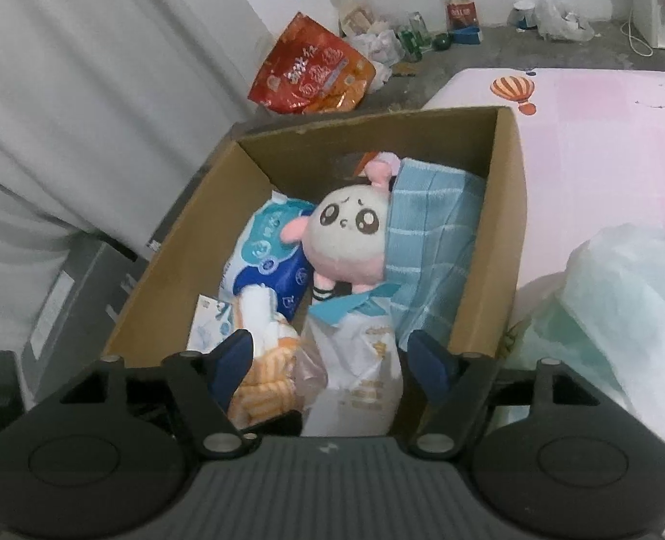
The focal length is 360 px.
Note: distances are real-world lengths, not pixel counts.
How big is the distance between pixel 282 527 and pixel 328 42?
4.933ft

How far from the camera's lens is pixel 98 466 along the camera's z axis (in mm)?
44

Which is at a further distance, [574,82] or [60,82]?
[60,82]

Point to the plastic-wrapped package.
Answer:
(362, 369)

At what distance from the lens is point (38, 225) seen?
92.2 cm

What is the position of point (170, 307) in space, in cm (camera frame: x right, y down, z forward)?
(-17.5, 4.2, 36.3)

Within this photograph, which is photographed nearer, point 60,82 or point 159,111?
point 60,82

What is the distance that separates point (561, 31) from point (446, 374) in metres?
1.632

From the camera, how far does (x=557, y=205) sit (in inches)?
11.00

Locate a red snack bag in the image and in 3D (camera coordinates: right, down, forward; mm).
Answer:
(308, 79), at (-96, -749, 1285)

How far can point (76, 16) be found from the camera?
0.772m

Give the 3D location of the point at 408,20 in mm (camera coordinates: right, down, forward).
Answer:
(359, -1170, 1389)

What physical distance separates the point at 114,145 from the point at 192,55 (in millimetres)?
508

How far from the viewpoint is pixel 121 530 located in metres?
0.034

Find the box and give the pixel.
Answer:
(512, 227)

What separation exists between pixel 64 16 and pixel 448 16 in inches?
62.43

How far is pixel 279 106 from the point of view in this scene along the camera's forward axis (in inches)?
52.10

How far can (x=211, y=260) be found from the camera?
0.396 meters

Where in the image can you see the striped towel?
(266,382)

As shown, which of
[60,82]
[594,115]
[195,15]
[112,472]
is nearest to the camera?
[112,472]

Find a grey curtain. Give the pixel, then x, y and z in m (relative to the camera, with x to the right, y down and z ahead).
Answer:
[56, 102], at (-0.889, -0.532, 0.822)

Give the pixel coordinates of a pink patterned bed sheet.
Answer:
[613,141]

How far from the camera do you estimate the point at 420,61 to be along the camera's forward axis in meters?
1.410
